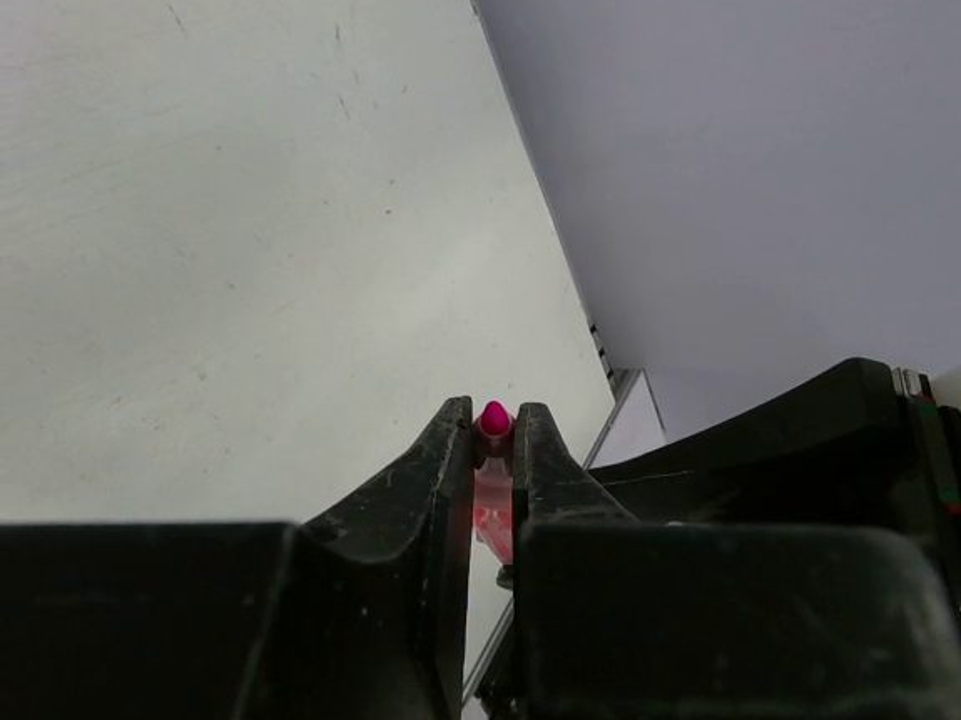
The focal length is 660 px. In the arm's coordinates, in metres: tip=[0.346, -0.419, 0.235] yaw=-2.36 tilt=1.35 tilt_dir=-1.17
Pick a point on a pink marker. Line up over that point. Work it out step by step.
Pink marker: at (492, 513)
Going straight down, the gripper lands at: (57, 452)
Offset right in the picture ~ 0.009 m
Offset up in the picture ~ -0.022 m
Picture right, in the arm's axes = (cos(yaw), sin(yaw)) = (cos(-2.36), sin(-2.36)) = (-0.710, -0.704)
Picture up, in the arm's axes = (-sin(yaw), cos(yaw)) = (0.704, -0.710)
Move = offset right * picture right + offset up * picture up = 0.009 * (-0.710, -0.704) + (-0.022) * (0.704, -0.710) = (-0.022, 0.009) m
New position = tip + move = (0.346, -0.419) + (-0.022, 0.009) = (0.324, -0.410) m
Length of the move = sqrt((-0.022)**2 + 0.009**2) = 0.024 m
Lined up before moving (within 0.02 m)? 0.024 >= 0.02, so no
